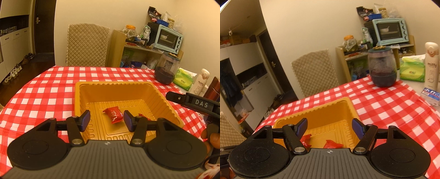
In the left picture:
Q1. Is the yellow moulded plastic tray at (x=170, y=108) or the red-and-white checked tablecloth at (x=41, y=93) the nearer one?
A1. the yellow moulded plastic tray

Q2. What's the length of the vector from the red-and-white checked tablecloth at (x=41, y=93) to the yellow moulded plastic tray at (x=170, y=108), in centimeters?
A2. 44.0 centimeters

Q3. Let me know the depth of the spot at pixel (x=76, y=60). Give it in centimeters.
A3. 104.0 centimeters

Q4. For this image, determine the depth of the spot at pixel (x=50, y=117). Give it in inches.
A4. 10.1 inches

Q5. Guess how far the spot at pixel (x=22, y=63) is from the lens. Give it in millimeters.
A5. 1811 millimeters

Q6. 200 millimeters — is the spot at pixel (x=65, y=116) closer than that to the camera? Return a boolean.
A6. false

